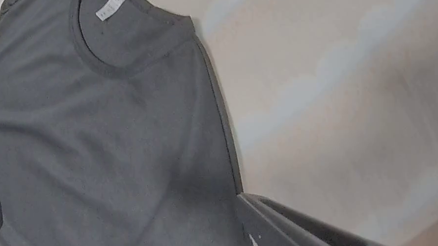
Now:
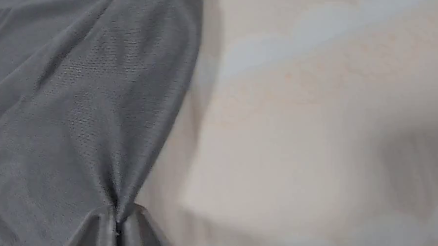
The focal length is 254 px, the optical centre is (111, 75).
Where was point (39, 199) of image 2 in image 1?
out of view
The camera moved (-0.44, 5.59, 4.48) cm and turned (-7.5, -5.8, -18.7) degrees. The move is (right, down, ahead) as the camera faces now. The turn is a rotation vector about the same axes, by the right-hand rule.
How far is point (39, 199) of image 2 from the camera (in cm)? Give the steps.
Same point in image 1: out of view, so can't triangulate
Estimated depth ≈ 12.3 cm
